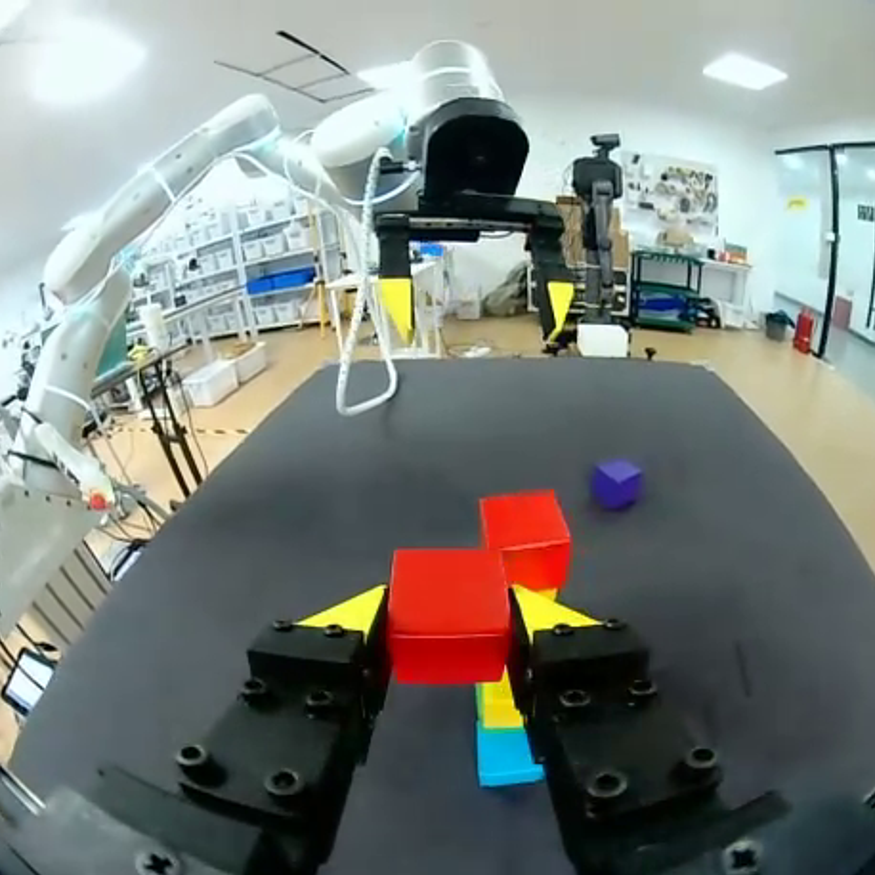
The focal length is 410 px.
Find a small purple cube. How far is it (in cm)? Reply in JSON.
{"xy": [618, 482], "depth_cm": 31.1}
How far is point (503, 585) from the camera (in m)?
0.10
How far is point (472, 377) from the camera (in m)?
0.58
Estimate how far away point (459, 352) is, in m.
3.13
